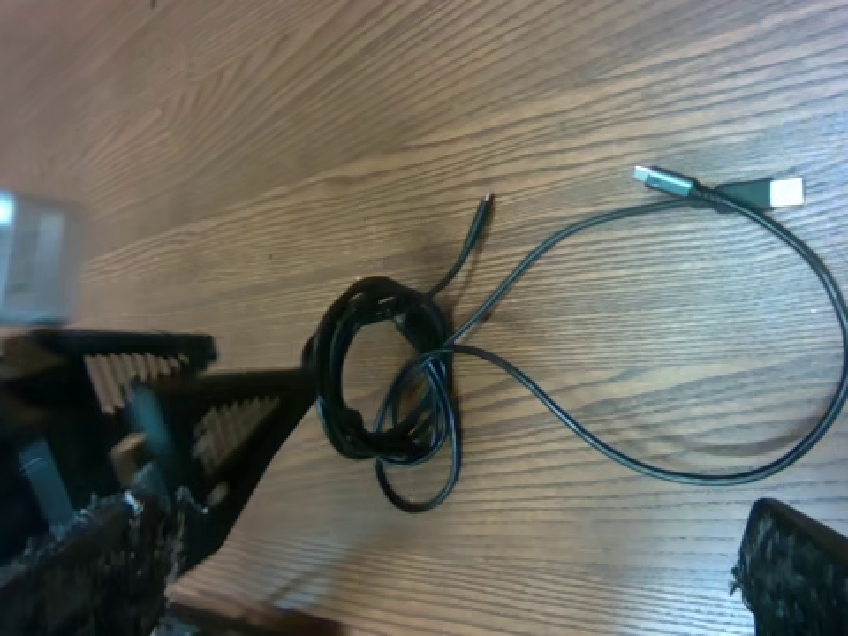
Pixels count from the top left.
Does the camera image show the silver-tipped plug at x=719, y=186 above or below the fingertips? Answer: In the camera image, the silver-tipped plug at x=719, y=186 is above the fingertips.
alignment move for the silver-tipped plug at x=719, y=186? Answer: Translate 12.5 cm right and 1.1 cm up.
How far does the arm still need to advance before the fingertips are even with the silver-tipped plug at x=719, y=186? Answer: Looks like 21.6 cm.
